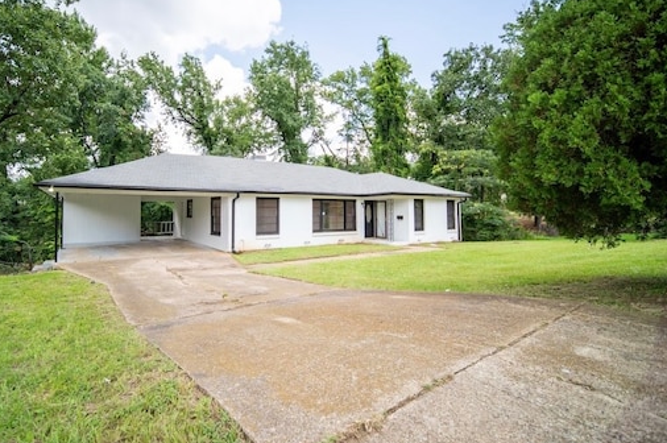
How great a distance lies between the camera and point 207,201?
15.7 meters

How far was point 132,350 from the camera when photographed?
355cm

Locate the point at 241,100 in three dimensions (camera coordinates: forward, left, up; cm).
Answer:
(2840, 747, 979)

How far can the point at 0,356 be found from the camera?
3350 mm

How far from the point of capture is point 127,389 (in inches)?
110

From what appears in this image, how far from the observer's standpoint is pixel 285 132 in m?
29.6

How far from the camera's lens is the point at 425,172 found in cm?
2698

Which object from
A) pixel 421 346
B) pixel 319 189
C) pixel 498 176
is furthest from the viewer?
pixel 319 189

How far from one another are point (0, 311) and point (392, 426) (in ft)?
19.1

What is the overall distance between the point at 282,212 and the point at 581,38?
11.8 meters

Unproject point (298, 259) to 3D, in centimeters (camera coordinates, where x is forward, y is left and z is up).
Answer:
(1184, 118, -120)

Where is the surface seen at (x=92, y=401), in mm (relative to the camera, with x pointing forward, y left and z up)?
(2629, 1789, -1328)

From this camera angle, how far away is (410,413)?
2494mm

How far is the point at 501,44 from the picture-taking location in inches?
998

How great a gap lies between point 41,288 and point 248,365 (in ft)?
19.7

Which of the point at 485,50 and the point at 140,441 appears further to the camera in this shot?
the point at 485,50

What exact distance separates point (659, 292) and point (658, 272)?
94.6 inches

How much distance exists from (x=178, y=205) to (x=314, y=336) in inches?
691

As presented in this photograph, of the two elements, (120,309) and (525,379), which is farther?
(120,309)

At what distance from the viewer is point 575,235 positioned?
6.32 m

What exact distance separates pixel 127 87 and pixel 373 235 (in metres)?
18.6

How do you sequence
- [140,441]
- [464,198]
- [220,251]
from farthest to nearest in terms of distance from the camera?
[464,198]
[220,251]
[140,441]

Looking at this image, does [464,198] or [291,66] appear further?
[291,66]
